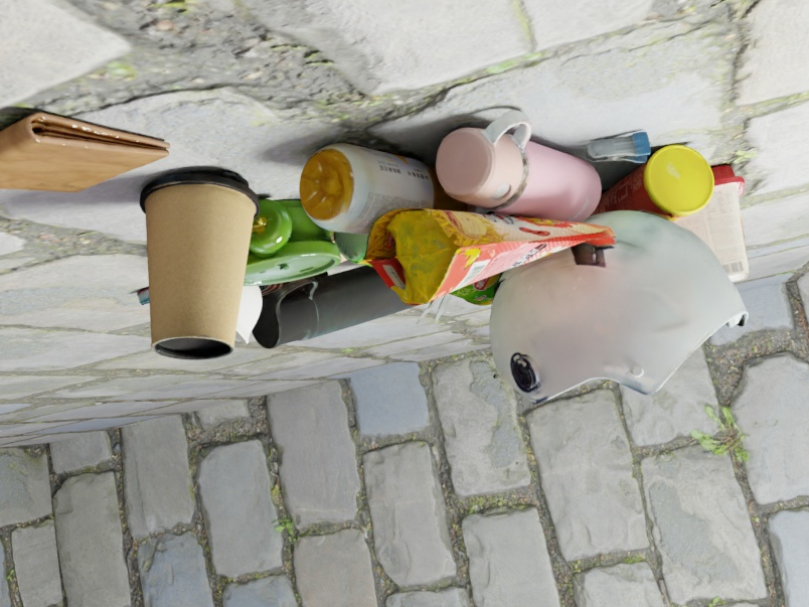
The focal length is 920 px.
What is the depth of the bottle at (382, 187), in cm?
76.3
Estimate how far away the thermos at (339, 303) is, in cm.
108.7
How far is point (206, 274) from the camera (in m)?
0.67
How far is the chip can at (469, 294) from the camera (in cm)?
90.9
